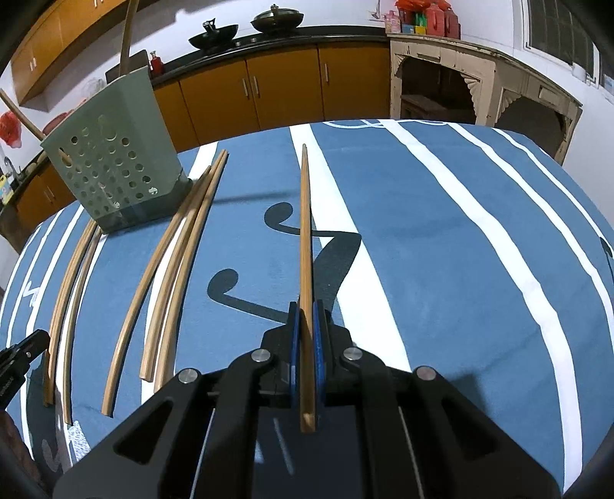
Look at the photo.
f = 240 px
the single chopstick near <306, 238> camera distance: 6 inches
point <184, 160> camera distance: 11 inches
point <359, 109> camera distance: 48 inches
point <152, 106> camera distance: 6 inches
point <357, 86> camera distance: 44 inches
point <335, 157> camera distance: 9 inches
